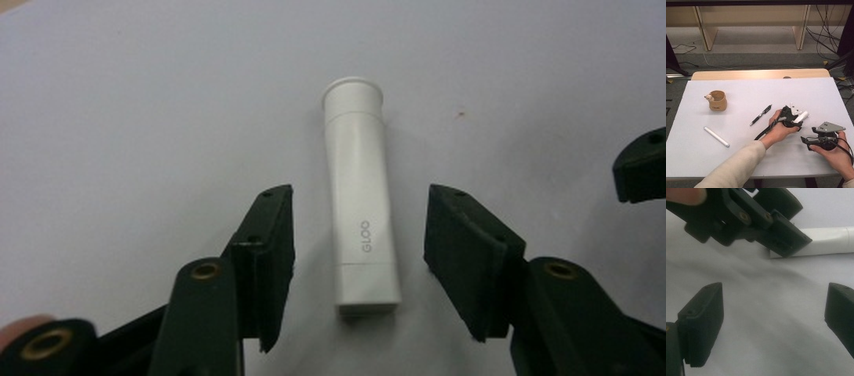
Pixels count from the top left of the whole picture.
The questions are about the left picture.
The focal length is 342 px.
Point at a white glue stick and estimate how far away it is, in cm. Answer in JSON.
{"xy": [361, 201], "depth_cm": 11.6}
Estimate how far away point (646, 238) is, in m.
0.128
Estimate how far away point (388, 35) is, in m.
0.197
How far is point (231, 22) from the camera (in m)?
0.209
